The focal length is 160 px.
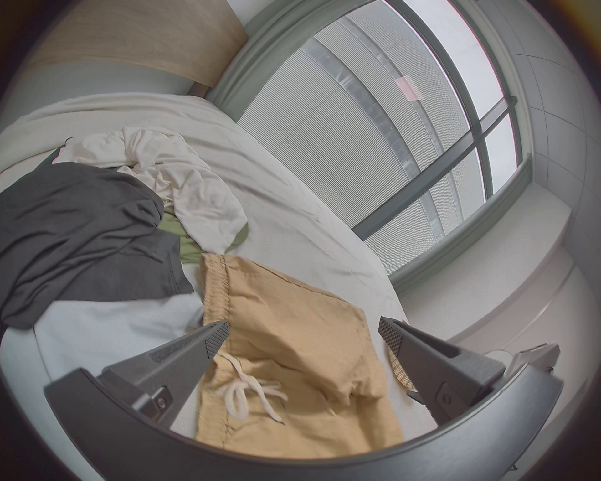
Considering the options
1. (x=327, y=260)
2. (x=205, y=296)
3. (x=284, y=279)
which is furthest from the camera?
(x=327, y=260)

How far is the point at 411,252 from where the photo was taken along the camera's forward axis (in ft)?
5.050

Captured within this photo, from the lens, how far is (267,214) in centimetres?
43.7

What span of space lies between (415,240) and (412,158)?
2.675 ft

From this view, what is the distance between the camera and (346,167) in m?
1.138

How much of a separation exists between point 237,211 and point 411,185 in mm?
1491

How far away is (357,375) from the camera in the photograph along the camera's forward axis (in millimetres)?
212

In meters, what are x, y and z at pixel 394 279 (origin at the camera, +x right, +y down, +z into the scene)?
(1.039, 0.420, 1.591)

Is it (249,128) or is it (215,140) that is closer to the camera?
(215,140)

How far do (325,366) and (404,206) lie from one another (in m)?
1.429

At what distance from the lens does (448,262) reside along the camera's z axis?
1.469 m

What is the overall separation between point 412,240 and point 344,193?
894mm

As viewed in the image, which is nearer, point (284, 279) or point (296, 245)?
point (284, 279)

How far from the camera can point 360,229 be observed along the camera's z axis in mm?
1430

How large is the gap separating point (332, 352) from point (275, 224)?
331 millimetres

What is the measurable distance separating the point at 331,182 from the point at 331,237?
25.60 inches

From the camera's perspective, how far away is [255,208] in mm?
408

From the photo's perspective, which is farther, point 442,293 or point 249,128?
point 442,293

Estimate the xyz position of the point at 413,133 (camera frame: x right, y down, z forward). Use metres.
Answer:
(0.899, -0.843, 0.968)

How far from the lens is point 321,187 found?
122.8cm

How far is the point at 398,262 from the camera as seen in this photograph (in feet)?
5.321

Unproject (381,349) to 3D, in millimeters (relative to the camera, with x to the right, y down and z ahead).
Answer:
(265, 351, 428)

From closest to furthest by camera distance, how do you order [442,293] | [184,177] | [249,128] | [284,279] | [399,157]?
[184,177]
[284,279]
[249,128]
[399,157]
[442,293]
